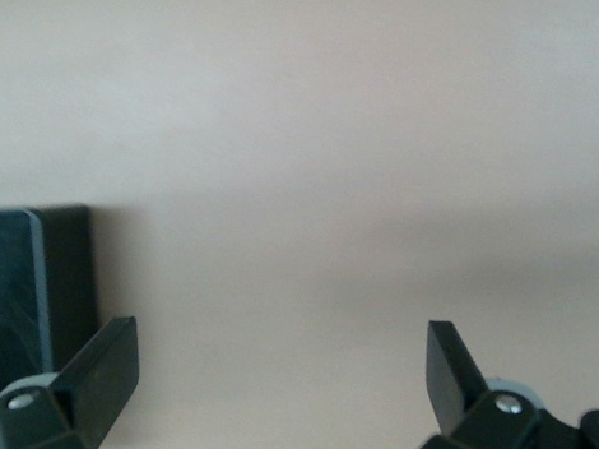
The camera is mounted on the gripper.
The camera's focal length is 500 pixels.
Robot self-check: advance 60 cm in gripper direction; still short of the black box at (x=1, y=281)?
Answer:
No.
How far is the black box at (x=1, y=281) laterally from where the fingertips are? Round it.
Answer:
29 cm left.
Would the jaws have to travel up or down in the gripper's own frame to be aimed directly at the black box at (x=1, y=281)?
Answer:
Down.
